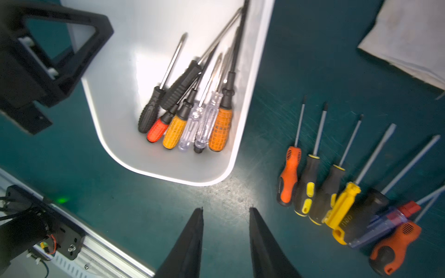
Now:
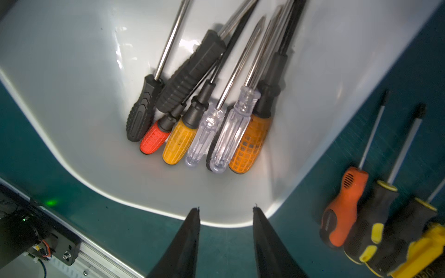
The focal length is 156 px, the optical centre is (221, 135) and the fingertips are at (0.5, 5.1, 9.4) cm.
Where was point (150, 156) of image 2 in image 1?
[154, 144]
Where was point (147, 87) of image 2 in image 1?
[155, 93]
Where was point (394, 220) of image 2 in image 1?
[323, 182]
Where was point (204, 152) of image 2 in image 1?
[191, 140]
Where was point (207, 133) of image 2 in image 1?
[193, 123]
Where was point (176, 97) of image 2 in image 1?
[173, 98]
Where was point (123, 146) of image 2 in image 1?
[135, 137]
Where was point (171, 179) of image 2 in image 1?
[168, 159]
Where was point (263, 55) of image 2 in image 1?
[223, 73]
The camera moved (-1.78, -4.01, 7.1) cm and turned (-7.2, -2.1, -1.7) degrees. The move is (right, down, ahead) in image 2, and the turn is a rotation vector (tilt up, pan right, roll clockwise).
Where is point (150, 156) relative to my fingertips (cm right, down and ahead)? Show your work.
Same point in image 1: (154, 144)
Lens distortion: small
With the camera's turn undone = (154, 144) rotated by (7.2, 2.1, 1.7) degrees = (161, 122)
Shift in y = 122 − 156 = -34 px
Pixels from centre = 122 − 135 = -13 px
Depth = (focal length × move down − pixels from centre × move ahead) ÷ shift = (156 × (-4.01) − (-13) × 7.1) ÷ (-34) = (-625.56 − (-92.3)) ÷ (-34) = -533.26 ÷ (-34) = 15.7 cm
Right of the camera = (x − centre x) × depth ÷ focal length = (150 − 221) × 15.7 ÷ 156 = -7.1 cm
Down from the camera = (y − centre y) × depth ÷ focal length = (156 − 135) × 15.7 ÷ 156 = 2.1 cm
From the fingertips = (right, down, depth) − fingertips = (-7.1, 2.1, 15.7) − (0.5, 5.1, 9.4) = (-7.6, -3.0, 6.3) cm
Would closing now pinch that exact spot? no
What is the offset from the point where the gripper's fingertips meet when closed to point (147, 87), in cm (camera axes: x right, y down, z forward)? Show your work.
Same point in image 1: (155, 93)
Lens distortion: small, but non-square pixels can throw off triangulation
Depth by eye ≈ 13.5 cm
Right of the camera ≈ -6.5 cm
Down from the camera ≈ -3.8 cm
From the fingertips = (right, down, depth) − fingertips = (-6.5, -3.8, 13.5) − (0.5, 5.1, 9.4) = (-7.0, -8.9, 4.1) cm
Would closing now pinch that exact spot? no
